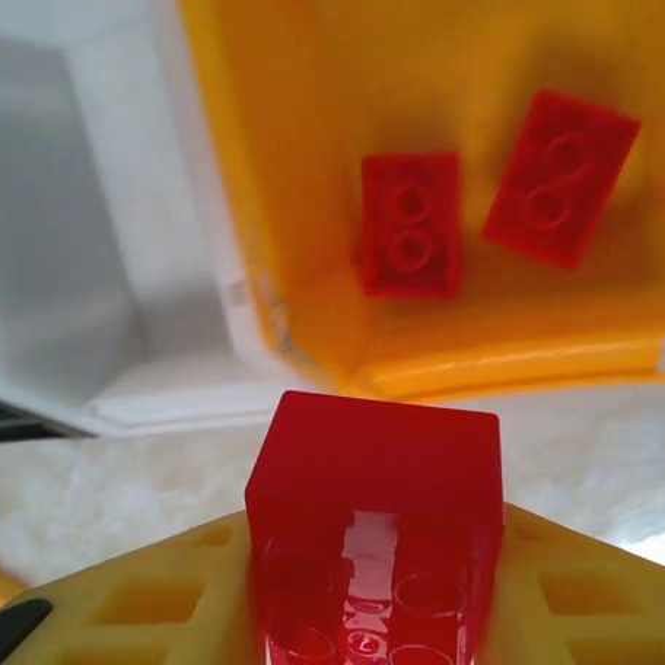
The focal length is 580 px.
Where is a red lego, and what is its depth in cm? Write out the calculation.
Location: (573, 143)
Edges: (531, 255), (591, 103)
Size in the image = sqrt((591 - 531)^2 + (255 - 103)^2) = 163 px
Actual size: about 4.8 cm
Depth = focal length * actual size / size in the image = 580 * 4.8 / 163 = 17.1 cm
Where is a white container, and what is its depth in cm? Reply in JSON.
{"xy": [85, 255], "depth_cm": 24.8}
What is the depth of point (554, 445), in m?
0.22
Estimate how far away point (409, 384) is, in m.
0.19
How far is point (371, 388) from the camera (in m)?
0.19
